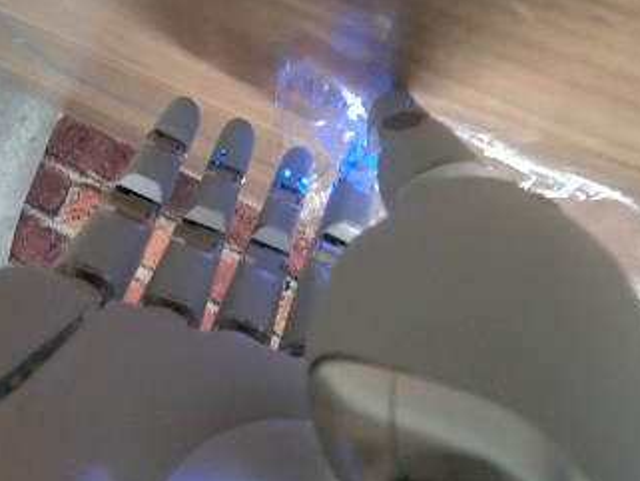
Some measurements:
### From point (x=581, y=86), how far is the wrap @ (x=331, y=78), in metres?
0.068

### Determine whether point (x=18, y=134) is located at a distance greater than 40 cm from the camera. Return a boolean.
True

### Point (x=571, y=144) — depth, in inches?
5.2

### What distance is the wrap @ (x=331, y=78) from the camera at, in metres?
0.144

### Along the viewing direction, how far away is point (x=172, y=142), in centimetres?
14.0

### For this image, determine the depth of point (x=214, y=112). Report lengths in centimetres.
25.9

